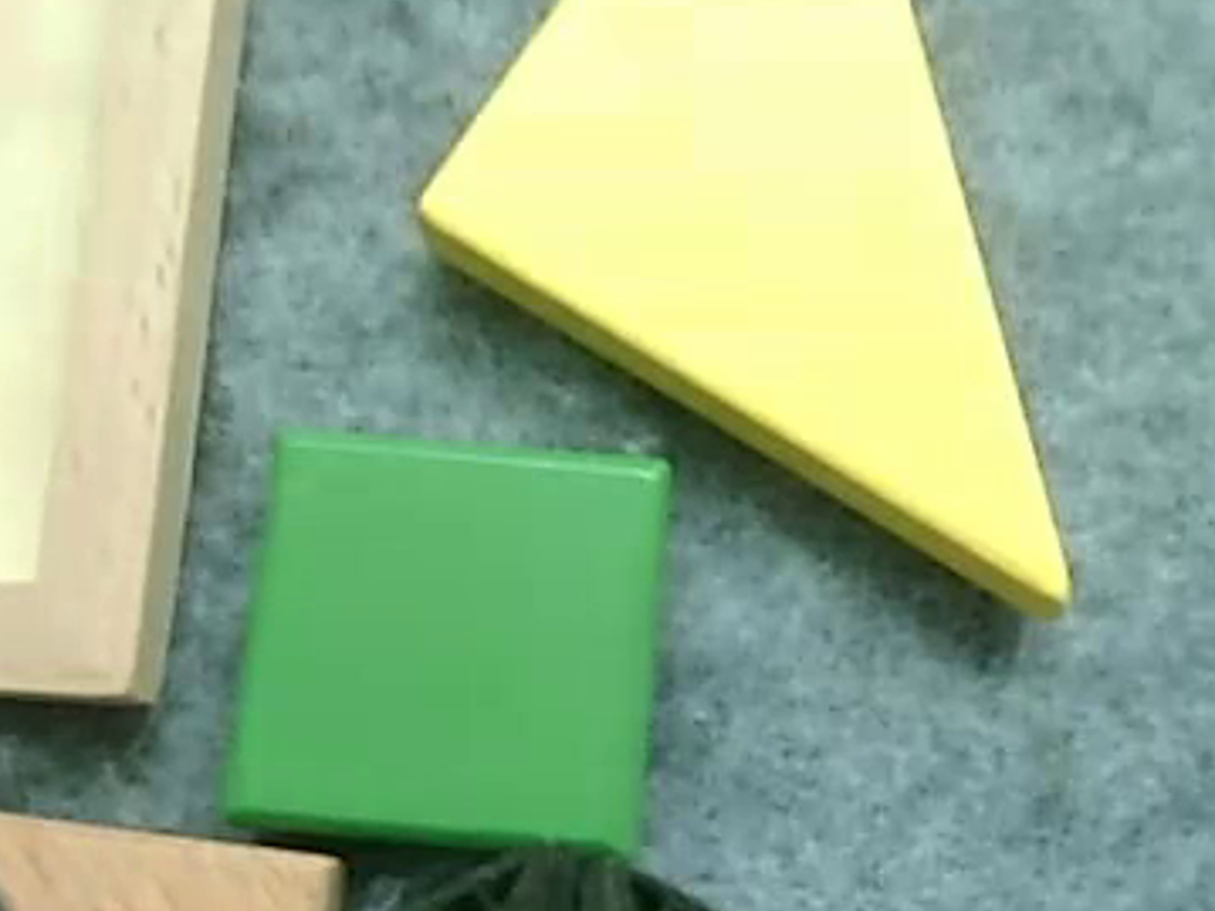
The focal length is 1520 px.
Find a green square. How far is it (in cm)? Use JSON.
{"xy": [448, 679], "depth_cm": 13.0}
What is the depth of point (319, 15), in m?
0.152
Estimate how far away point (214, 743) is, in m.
0.140
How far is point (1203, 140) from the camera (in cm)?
15.0
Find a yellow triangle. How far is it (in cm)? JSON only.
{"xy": [702, 177], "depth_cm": 13.9}
